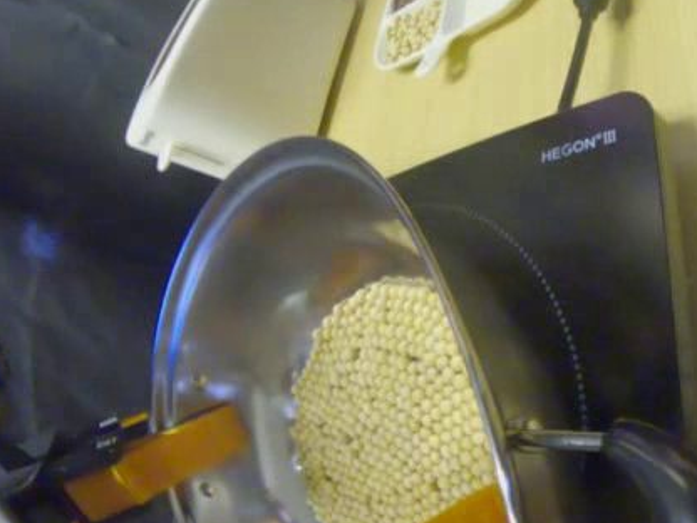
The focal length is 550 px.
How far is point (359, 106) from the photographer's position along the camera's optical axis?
460 mm

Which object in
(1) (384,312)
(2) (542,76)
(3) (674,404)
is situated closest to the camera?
(3) (674,404)

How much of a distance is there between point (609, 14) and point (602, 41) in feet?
0.077

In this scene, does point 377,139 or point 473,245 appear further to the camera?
point 377,139

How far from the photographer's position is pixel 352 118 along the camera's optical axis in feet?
1.523

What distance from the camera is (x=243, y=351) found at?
0.324 metres

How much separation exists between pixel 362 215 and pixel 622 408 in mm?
147

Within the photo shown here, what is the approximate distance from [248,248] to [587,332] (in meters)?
0.190

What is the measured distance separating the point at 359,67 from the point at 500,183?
1.022ft

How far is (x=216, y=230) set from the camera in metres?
0.295

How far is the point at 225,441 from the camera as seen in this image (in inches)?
12.40

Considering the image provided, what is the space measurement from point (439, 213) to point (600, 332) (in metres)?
0.105

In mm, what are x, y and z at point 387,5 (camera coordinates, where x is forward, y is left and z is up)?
(444, -12, 255)

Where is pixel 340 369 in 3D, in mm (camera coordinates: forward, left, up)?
(284, 7, -63)

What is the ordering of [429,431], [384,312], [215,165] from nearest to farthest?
[429,431] → [384,312] → [215,165]

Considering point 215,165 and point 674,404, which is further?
point 215,165

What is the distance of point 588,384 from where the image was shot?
0.570 ft

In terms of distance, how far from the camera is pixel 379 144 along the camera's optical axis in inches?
16.40

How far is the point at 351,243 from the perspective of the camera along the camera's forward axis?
0.879ft

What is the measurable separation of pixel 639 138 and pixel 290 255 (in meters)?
0.190

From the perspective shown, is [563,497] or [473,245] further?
[473,245]

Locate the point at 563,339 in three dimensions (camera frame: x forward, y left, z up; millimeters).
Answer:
(185, -78, -33)

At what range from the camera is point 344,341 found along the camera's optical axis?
11.17 inches
